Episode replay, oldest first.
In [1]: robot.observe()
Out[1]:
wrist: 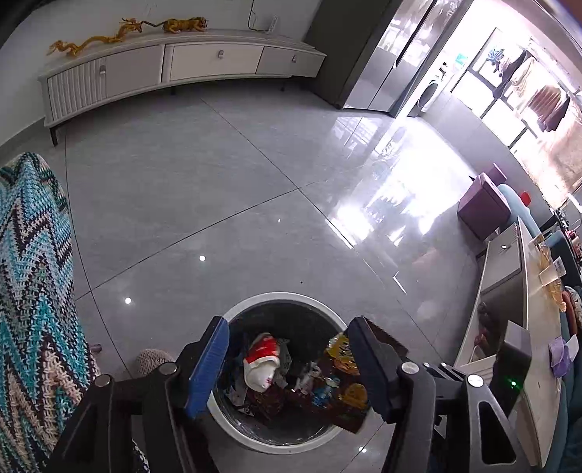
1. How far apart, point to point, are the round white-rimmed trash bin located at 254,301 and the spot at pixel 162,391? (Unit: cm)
I'd say 28.6 centimeters.
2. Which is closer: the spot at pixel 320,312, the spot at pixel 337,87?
Should be the spot at pixel 320,312.
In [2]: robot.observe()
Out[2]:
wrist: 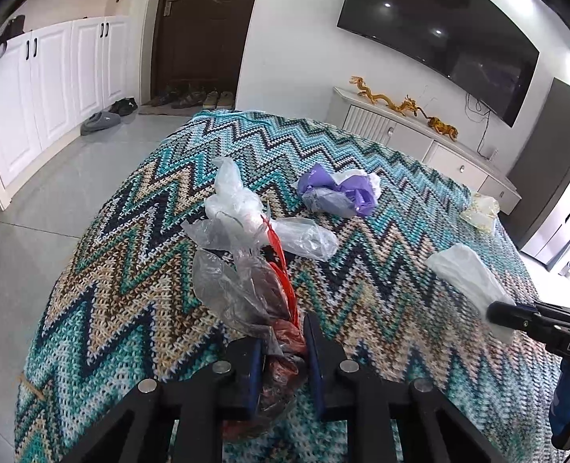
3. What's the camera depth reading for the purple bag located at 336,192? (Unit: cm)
Depth: 19.3 centimeters.
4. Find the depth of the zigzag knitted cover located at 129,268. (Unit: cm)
13.3 centimeters, roughly.
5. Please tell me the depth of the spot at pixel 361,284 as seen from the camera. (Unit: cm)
I'd say 16.7 centimeters.
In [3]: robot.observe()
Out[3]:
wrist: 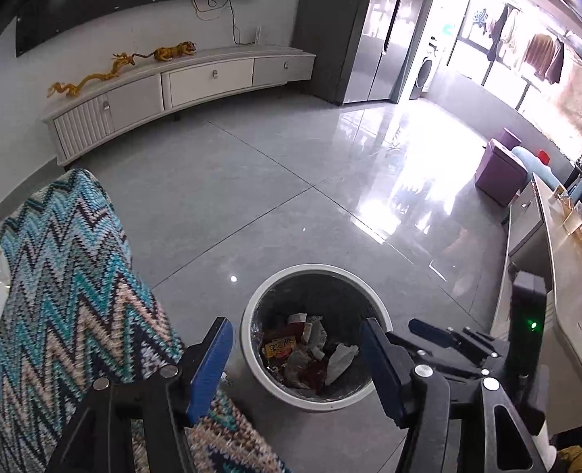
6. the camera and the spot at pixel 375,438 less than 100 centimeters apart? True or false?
True
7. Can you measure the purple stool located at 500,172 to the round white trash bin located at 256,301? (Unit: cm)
Around 171.7 centimeters, point to point.
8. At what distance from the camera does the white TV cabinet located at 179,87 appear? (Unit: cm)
It's 106.9 centimeters away.
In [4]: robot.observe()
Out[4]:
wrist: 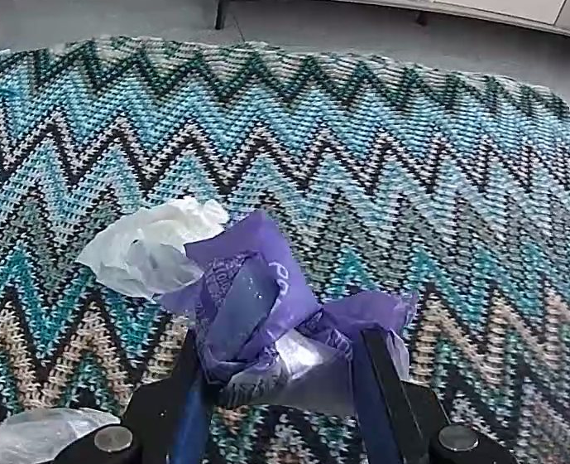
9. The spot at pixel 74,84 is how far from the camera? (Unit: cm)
It's 32.1 centimeters away.
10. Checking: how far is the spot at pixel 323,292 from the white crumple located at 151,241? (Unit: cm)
Roughly 8.8 centimeters in a straight line.
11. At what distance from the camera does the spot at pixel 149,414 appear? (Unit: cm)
8.6 centimeters from the camera.
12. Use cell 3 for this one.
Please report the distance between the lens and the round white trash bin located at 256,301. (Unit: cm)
Looks like 37.9 centimeters.
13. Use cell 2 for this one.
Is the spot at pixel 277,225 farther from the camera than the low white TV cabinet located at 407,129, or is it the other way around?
The low white TV cabinet located at 407,129 is more distant.
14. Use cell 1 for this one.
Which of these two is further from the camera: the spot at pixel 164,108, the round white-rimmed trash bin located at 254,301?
It's the spot at pixel 164,108.
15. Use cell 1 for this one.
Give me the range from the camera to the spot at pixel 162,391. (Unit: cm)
About 5.7 centimeters.
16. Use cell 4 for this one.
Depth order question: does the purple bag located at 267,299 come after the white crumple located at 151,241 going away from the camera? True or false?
False
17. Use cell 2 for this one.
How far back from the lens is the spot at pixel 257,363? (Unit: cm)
Roughly 7.8 centimeters from the viewpoint.
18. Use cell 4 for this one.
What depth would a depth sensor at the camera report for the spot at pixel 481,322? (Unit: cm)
Roughly 25.8 centimeters.
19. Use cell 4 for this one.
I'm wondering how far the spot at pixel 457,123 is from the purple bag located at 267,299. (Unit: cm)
My estimate is 30.8 centimeters.
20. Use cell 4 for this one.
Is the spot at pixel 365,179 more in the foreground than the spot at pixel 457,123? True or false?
True
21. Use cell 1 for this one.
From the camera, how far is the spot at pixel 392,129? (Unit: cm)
The spot at pixel 392,129 sits about 188.6 centimeters away.
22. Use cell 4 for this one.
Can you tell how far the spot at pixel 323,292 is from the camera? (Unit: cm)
It's roughly 25.4 centimeters from the lens.
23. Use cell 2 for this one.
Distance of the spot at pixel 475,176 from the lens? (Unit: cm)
134.6 centimeters.
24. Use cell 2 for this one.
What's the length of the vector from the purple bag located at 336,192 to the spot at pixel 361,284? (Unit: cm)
It's about 7.5 centimeters.
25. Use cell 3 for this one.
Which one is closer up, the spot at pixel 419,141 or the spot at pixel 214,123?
It looks like the spot at pixel 214,123 is nearer.
